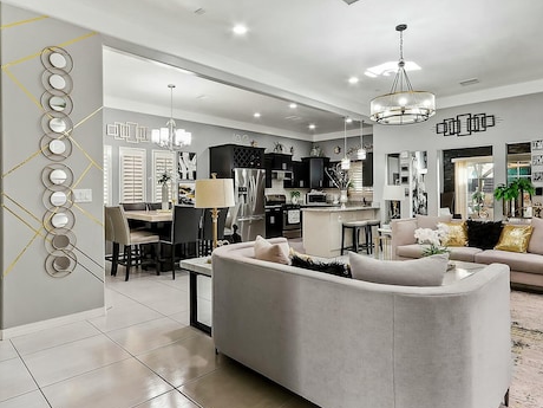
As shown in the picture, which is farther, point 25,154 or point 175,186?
point 175,186

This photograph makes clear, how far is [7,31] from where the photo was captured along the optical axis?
10.0 ft

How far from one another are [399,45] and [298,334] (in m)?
3.97

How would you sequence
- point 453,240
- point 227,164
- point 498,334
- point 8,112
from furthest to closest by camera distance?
1. point 227,164
2. point 453,240
3. point 8,112
4. point 498,334

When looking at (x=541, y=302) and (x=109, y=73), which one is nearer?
(x=541, y=302)

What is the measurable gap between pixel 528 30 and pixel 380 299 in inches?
168

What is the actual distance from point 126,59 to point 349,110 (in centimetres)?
423

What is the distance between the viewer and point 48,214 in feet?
10.9

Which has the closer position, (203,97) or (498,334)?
(498,334)

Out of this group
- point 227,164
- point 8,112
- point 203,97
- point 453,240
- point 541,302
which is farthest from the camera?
point 227,164

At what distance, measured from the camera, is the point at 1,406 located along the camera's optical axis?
6.90 feet

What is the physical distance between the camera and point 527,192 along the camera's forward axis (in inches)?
251

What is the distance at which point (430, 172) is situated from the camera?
7.34 meters

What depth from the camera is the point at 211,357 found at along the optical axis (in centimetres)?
270

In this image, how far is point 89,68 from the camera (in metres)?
3.54

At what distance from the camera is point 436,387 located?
60.7 inches

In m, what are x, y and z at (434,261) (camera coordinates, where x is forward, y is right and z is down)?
(1.77, 0.78, 0.28)

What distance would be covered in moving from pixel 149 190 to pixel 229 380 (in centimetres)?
557

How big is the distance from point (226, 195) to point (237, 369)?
1485 millimetres

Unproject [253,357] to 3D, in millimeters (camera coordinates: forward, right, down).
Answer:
(2278, -116, 950)

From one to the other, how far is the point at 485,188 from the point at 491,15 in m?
5.76

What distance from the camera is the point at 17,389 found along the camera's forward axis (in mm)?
2284

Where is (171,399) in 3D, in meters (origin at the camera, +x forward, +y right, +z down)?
(2.17, -0.59, 1.15)
